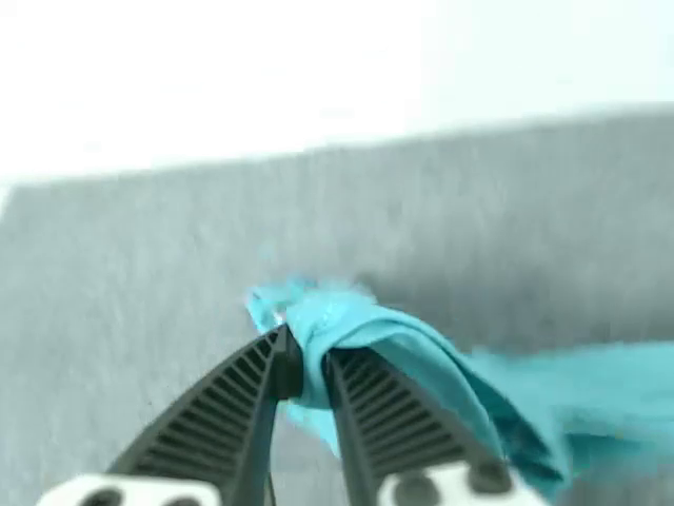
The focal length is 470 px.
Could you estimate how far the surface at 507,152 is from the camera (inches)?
The depth is 17.0 inches.

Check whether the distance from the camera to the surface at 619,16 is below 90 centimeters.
Yes.

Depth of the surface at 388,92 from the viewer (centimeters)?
Roughly 44.8 centimeters from the viewpoint.

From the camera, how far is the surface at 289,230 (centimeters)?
Depth: 44.0 centimeters.

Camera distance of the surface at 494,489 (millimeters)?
Somewhere near 72 millimeters.

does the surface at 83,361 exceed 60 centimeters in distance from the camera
No.

